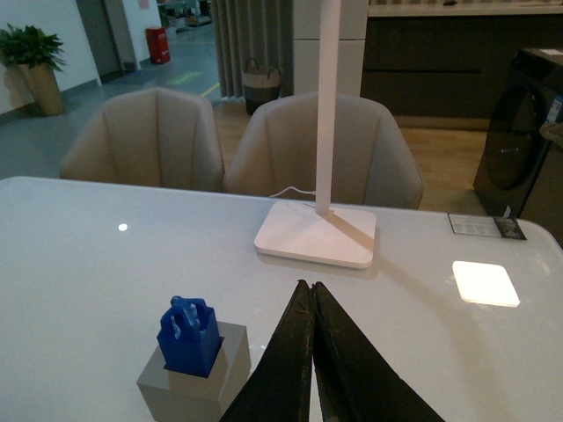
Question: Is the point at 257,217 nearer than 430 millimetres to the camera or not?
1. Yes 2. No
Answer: 2

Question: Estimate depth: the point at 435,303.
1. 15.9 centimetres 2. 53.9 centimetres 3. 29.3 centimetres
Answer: 2

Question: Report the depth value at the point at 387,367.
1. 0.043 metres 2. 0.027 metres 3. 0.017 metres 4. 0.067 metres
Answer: 4

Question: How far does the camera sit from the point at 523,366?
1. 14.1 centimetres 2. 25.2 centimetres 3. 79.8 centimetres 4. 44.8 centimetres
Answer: 4

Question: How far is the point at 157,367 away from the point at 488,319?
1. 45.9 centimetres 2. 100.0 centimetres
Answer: 1

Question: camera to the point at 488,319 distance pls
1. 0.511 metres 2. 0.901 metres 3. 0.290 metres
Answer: 1

